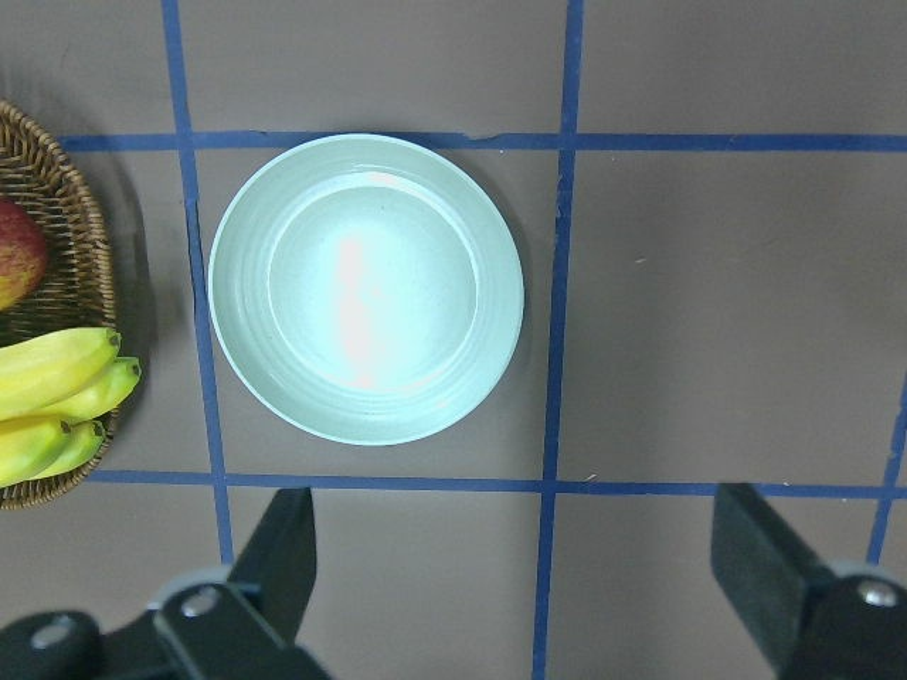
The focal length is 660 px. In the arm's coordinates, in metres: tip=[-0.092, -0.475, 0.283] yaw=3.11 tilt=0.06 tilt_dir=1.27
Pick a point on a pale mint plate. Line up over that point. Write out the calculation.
Pale mint plate: at (366, 276)
Spot straight below the gripper: (499, 288)
Error right in the picture: about -0.085 m
Error up in the picture: about 0.006 m
Picture right, in the arm's axes = (cos(yaw), sin(yaw)) = (cos(3.11), sin(3.11)) = (-1.000, 0.032)
Picture up, in the arm's axes = (-sin(yaw), cos(yaw)) = (-0.032, -1.000)
Move = error right * picture right + error up * picture up = -0.085 * (-1.000, 0.032) + 0.006 * (-0.032, -1.000) = (0.085, -0.009) m
New position = tip + move = (-0.092, -0.475) + (0.085, -0.009) = (-0.007, -0.484) m
Distance to move = sqrt(0.085^2 + (-0.009)^2) = 0.085 m
Lined up before the move (within 0.02 m)? 0.085 >= 0.02, so no
